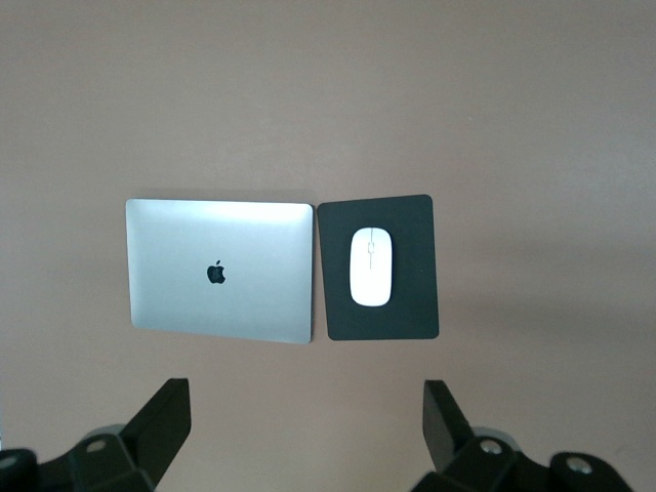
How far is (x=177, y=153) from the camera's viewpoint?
1.995 feet

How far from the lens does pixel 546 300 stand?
1.788 ft

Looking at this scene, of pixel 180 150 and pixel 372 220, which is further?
pixel 180 150

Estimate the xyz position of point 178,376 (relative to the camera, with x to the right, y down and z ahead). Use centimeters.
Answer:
(-25.4, 21.1, 66.0)

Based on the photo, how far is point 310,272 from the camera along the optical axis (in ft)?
1.925

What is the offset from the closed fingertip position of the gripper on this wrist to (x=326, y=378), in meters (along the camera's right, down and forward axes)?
(0.003, 0.137, 0.451)

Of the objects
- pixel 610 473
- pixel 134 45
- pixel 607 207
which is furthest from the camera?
pixel 134 45

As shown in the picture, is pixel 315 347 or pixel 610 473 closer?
pixel 610 473

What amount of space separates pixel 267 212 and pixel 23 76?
464 mm

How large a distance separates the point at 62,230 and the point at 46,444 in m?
0.403

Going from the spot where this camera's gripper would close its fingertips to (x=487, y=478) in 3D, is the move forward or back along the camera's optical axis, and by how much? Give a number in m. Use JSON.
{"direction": "back", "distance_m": 0.072}

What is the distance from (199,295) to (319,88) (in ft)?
1.186

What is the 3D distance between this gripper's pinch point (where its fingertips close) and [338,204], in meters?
0.431

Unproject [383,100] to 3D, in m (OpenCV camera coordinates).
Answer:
(0.073, -0.206, 0.547)

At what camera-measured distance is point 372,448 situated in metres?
0.618

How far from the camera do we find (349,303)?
0.592 m

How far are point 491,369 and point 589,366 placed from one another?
0.131 m

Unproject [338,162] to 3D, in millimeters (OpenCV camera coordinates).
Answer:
(11, -126, 568)

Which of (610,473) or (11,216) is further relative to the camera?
(11,216)

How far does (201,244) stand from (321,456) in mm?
388

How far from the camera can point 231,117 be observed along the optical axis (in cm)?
58.7

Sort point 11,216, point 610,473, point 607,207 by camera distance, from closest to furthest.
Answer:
1. point 610,473
2. point 607,207
3. point 11,216

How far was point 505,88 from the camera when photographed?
0.519 meters

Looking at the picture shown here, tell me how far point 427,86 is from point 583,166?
0.753 ft

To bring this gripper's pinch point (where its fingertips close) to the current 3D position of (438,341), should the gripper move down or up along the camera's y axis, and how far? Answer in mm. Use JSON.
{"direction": "down", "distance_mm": 71}

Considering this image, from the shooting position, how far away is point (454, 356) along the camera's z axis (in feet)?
1.893

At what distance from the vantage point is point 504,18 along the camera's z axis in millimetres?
508
